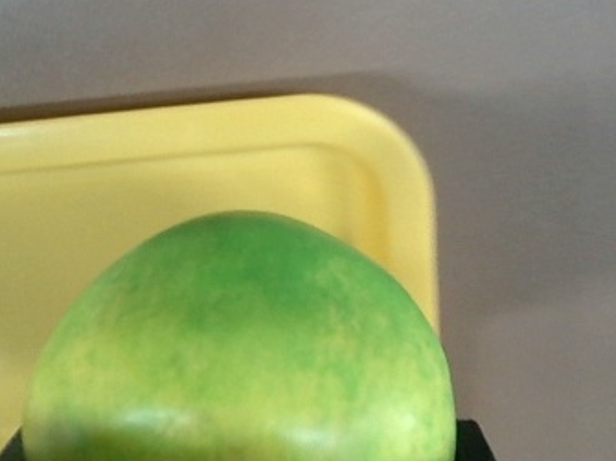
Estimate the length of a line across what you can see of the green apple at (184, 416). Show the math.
Actual span ≈ 7.6 cm
Edge pixels: (24, 416), (455, 416)
Span in the image = 455 - 24 = 431 px
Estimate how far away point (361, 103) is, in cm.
23.3
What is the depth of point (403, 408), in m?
0.12
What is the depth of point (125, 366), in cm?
11.3
